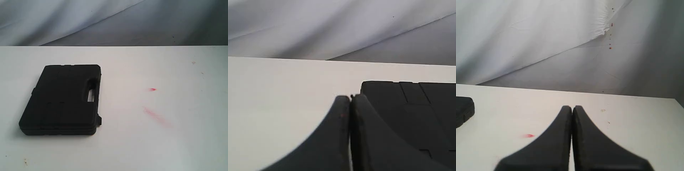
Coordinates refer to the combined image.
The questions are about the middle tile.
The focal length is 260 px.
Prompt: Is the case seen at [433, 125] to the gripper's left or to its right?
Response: right

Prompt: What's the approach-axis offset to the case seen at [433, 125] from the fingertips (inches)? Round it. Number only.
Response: 8

